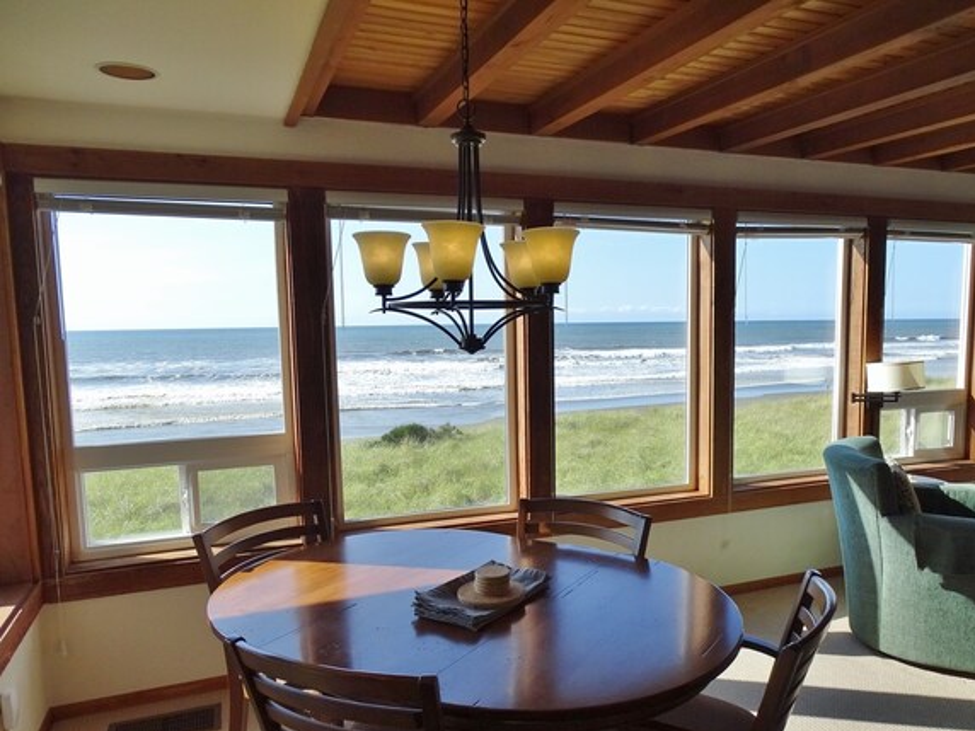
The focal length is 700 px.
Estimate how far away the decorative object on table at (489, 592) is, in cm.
186.2
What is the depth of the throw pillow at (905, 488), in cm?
307.9
